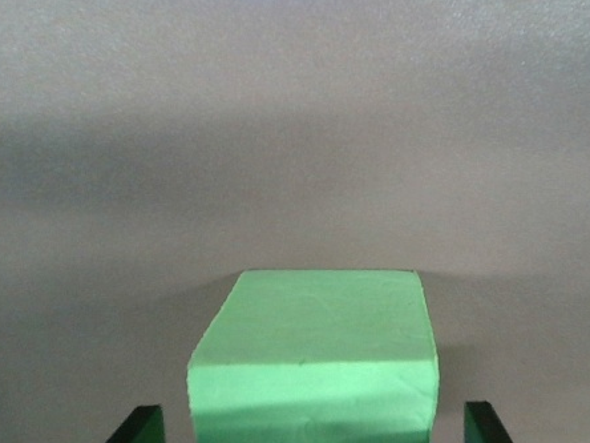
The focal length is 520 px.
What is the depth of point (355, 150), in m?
0.164
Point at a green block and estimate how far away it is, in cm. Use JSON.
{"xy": [312, 373], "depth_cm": 11.3}
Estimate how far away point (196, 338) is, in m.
0.183
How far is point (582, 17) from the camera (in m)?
0.153
